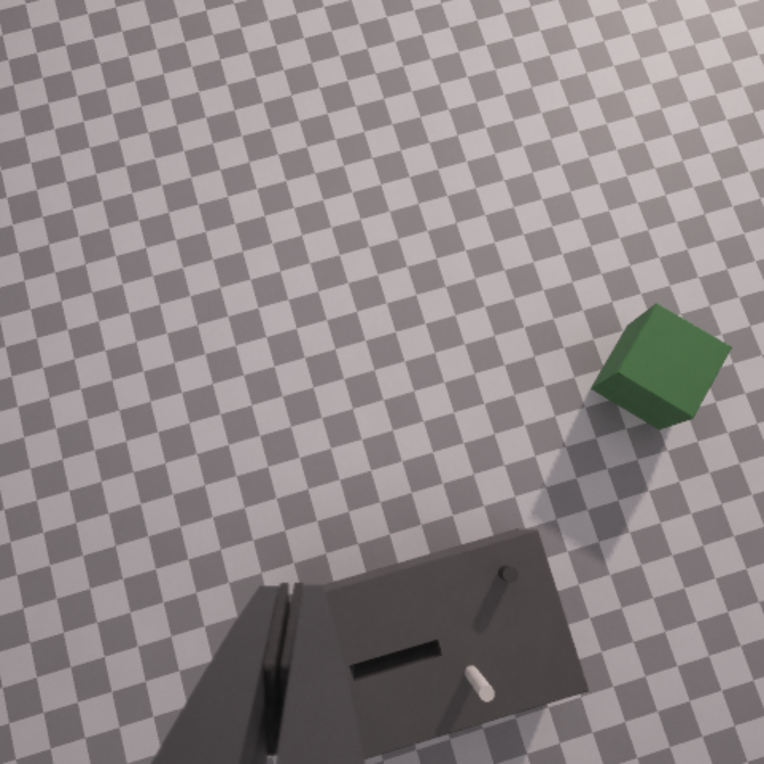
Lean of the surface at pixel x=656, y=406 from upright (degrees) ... 1
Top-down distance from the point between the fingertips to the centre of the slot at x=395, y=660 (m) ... 0.04
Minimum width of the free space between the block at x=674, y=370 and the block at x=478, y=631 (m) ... 0.06
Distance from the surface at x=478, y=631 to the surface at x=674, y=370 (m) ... 0.11
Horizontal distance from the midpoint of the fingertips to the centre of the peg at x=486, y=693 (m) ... 0.06
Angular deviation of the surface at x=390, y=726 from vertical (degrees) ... 90
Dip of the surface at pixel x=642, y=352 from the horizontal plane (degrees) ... 1
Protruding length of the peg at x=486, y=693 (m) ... 0.03
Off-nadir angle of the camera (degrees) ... 11
